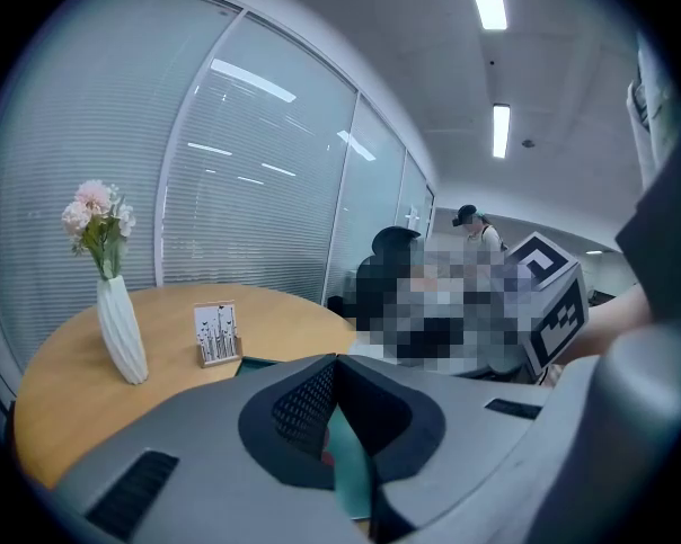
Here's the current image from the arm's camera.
The nearer to the camera, of the surface at (491, 187) and the surface at (334, 160), is the surface at (334, 160).
The Euclidean distance from the surface at (342, 189) to the surface at (334, 160) measures 26 cm.
The surface at (342, 189) and the surface at (415, 148) differ in depth, and the closer of them is the surface at (342, 189).
Looking at the surface at (373, 154) and the surface at (228, 324), the camera sits closer to the surface at (228, 324).
